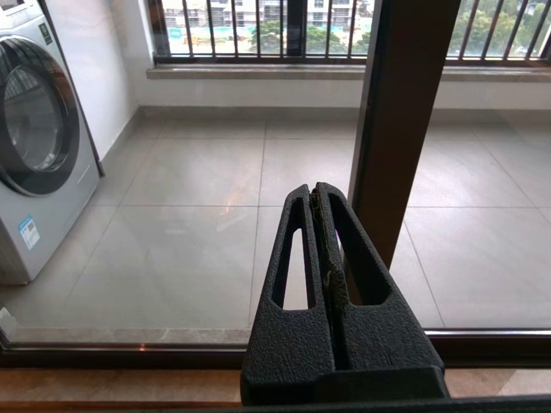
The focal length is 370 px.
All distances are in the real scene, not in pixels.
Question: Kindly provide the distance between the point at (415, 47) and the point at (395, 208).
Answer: about 25.1 centimeters

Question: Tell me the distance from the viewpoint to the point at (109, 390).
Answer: about 98.9 centimeters

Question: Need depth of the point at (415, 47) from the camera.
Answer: about 43.0 centimeters

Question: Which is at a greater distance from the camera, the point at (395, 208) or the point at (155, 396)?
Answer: the point at (155, 396)

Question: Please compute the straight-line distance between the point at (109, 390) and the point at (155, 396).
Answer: about 13.0 centimeters

